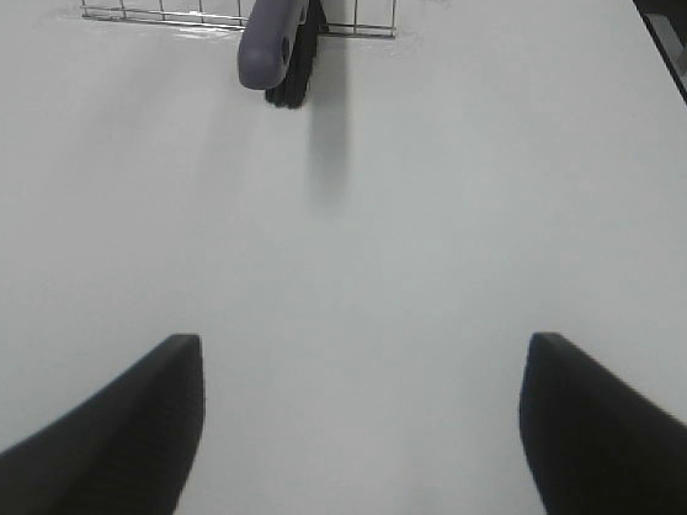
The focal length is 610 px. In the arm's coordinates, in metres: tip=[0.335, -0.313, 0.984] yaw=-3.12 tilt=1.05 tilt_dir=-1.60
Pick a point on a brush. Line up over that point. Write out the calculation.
Brush: at (275, 31)
Where the gripper would land: below the image
Offset right in the image ~ -0.038 m
Offset up in the image ~ 0.263 m
Image right, in the arm's axes = (cos(yaw), sin(yaw)) = (cos(-3.12), sin(-3.12)) = (-1.000, -0.022)
Image up, in the arm's axes = (-sin(yaw), cos(yaw)) = (0.022, -1.000)
Move = offset right * image right + offset up * image up = -0.038 * (-1.000, -0.022) + 0.263 * (0.022, -1.000) = (0.044, -0.262) m
New position = tip + move = (0.335, -0.313) + (0.044, -0.262) = (0.379, -0.575) m
Distance to move = sqrt(0.044**2 + (-0.262)**2) = 0.266 m
Lined up already (within 0.02 m)? 0.266 >= 0.02, so no
